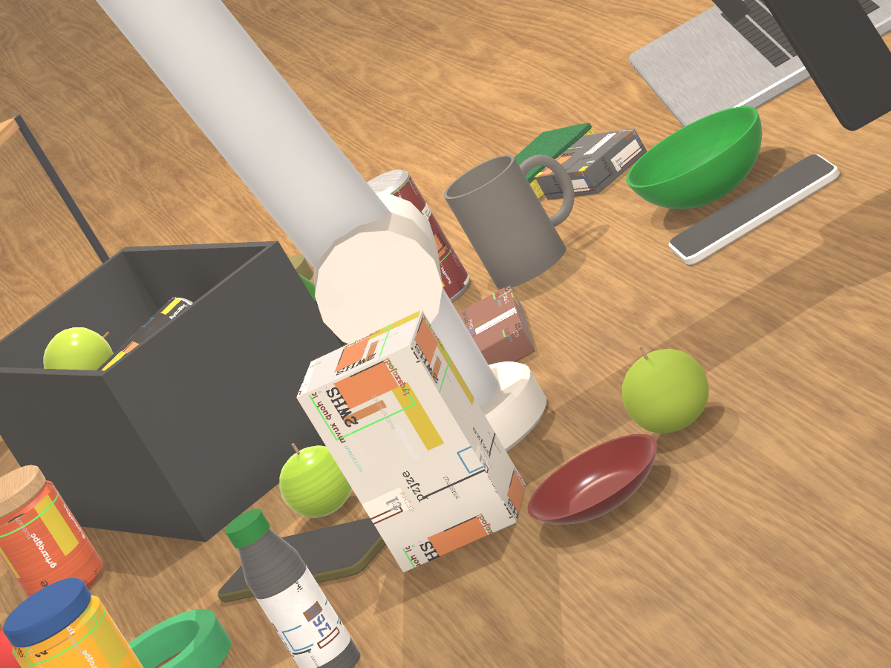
how far away is the bottle seen at (290, 595) from the camera in this shot
A rough figure will do. Answer in a sentence.
It's roughly 2.5 m from the lens.
Of the two, the bowl seen at (594, 481) and point (719, 79), which one is farther back? Answer in a sentence.
That's point (719, 79).
Give me the depth of point (491, 454). A rough figure will do. Tell me briefly.
Estimated at 2.6 m.
Work out whether point (465, 162) or point (278, 385) is the more distant one. Answer in a sentence.
Point (465, 162) is deeper.
What depth would a depth sensor at the camera report for point (22, 104)? A rough figure will do. Answer in a sentence.
That's 5.0 m.
How far does the phone seen at (754, 208) lie from the point of view of this shot? A rough figure will do. Answer in a sentence.
It's roughly 2.9 m from the lens.
depth of point (875, 552)
A rough figure will do. Tell me briefly.
2.2 m from the camera.
